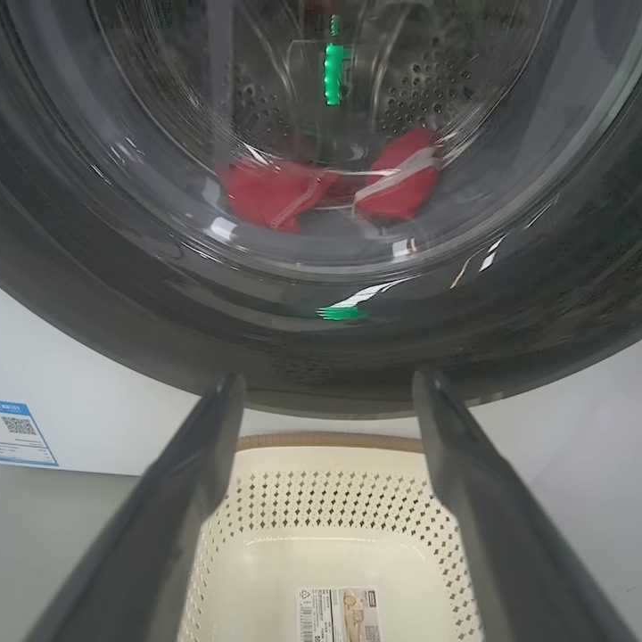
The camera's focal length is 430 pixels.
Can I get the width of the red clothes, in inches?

2.6 inches

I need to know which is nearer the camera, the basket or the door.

The door

